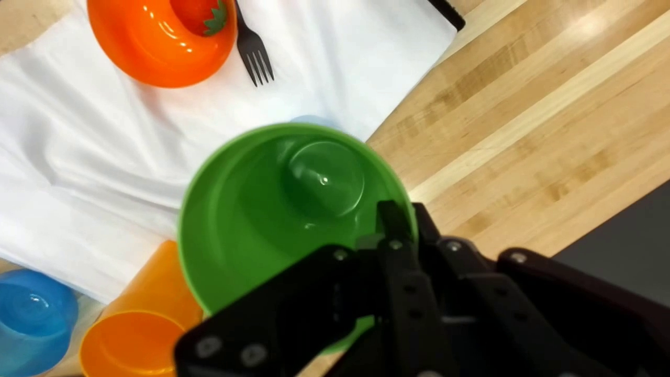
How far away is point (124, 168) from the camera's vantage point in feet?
1.299

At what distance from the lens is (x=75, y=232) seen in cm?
40.9

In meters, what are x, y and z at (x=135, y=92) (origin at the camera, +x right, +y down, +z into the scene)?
(-0.195, -0.094, 0.376)

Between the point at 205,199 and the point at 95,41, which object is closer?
the point at 205,199

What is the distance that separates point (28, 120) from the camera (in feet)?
1.205

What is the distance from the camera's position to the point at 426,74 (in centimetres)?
41.4

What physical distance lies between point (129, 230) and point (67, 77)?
0.162 m

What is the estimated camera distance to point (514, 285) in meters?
0.099

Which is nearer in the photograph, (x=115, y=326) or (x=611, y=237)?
(x=115, y=326)

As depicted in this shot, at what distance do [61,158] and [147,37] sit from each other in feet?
0.494

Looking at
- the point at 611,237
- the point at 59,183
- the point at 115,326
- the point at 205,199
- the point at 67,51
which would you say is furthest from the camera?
the point at 611,237

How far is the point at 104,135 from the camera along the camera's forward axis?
0.385 m

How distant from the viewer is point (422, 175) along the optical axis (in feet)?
1.479

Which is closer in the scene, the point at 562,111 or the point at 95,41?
the point at 95,41

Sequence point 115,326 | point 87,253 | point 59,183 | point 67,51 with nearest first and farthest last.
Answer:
point 115,326
point 67,51
point 59,183
point 87,253

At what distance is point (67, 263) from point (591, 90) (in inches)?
24.52

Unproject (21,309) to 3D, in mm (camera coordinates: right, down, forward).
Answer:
(-352, 136, 430)

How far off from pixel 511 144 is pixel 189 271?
0.406 meters

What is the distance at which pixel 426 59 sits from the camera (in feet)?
1.334

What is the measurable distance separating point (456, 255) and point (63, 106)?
402 millimetres

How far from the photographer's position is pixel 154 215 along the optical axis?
1.334ft

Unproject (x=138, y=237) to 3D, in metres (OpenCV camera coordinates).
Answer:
(-0.216, 0.054, 0.422)

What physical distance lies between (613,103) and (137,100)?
0.532 meters
